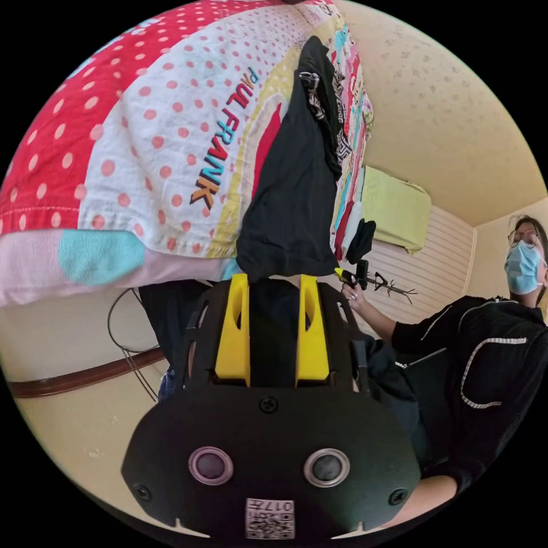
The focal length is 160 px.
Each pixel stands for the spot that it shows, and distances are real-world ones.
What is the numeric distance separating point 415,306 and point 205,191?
127.42 inches

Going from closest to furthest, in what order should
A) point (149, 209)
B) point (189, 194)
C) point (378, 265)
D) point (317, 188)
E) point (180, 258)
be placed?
point (149, 209)
point (189, 194)
point (180, 258)
point (317, 188)
point (378, 265)

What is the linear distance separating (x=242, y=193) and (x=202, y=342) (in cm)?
16.2

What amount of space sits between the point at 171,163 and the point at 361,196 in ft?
8.137

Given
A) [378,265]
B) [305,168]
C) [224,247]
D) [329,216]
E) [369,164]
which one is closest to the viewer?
[224,247]

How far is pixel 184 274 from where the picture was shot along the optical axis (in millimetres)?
179

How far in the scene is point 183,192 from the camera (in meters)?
0.111

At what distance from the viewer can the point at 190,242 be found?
0.462 ft

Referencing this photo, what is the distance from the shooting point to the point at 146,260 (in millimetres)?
117

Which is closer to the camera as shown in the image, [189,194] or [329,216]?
[189,194]

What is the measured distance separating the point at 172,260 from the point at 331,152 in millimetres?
532

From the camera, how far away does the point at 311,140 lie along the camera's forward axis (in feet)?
0.821

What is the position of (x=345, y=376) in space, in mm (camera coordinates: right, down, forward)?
(30, 42, 60)

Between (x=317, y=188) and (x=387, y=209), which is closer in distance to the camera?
(x=317, y=188)

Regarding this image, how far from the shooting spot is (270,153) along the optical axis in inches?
6.99

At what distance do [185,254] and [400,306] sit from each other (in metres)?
3.096

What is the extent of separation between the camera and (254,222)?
20.9 cm

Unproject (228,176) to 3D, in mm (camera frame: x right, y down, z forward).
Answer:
(-50, -108, 143)

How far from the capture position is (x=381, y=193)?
1824mm

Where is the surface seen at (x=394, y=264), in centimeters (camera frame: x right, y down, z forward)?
(194.0, -26.2, 223.1)

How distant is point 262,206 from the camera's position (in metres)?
0.211

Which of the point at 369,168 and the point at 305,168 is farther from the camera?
the point at 369,168

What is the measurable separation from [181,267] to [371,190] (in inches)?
101.17
